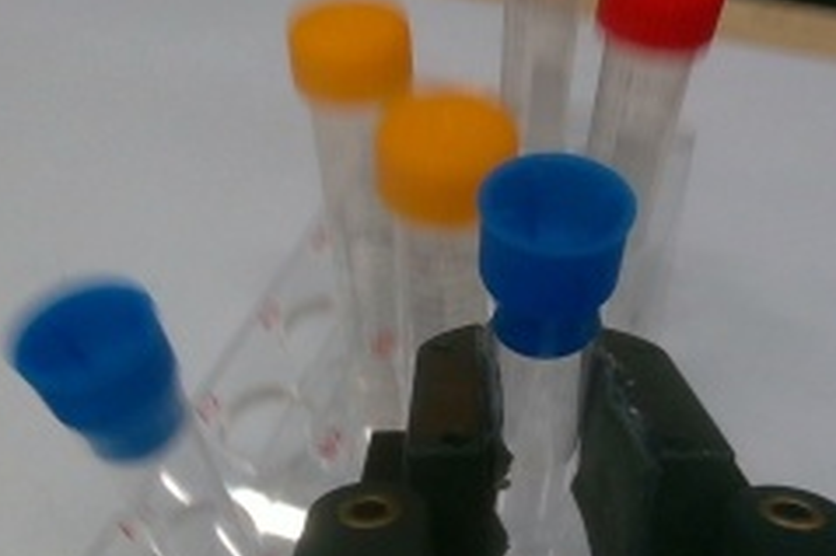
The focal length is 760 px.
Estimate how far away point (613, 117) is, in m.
0.144
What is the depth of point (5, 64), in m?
0.343
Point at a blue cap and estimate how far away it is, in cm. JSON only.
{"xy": [557, 204], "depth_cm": 7.0}
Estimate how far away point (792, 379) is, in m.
0.237
